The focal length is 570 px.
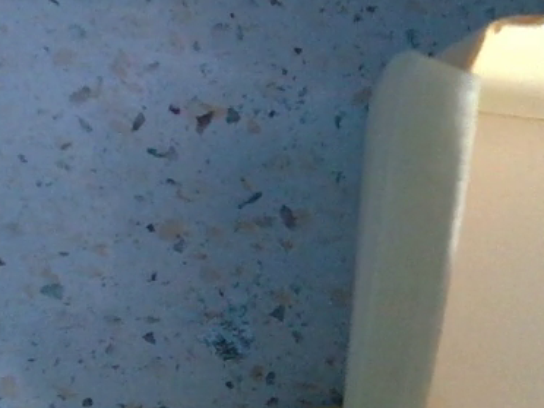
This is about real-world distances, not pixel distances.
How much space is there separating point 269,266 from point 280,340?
0.039 feet

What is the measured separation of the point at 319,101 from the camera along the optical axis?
0.286 feet

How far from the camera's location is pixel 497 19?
88 mm

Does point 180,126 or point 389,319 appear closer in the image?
point 389,319

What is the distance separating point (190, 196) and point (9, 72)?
29 mm

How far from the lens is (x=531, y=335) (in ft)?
0.308

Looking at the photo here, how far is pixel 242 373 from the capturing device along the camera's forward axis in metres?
0.089

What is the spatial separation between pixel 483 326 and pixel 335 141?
0.133 feet

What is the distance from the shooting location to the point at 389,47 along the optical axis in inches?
3.44

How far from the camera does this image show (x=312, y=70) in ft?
0.284

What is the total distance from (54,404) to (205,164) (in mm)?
41

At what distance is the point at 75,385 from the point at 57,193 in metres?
0.028

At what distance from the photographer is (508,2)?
0.089m

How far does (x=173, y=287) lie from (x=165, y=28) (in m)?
0.037

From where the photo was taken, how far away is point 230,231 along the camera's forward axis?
0.087 metres

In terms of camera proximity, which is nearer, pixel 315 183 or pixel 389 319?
pixel 389 319

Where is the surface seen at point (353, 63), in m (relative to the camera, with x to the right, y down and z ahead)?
(0.013, -0.021, 0.087)

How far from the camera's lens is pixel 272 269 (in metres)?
0.088

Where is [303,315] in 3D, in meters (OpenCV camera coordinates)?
(0.005, 0.018, 0.089)

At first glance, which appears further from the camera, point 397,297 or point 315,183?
point 315,183

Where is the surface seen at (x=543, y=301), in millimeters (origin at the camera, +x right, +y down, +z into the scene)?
(47, 17, 93)
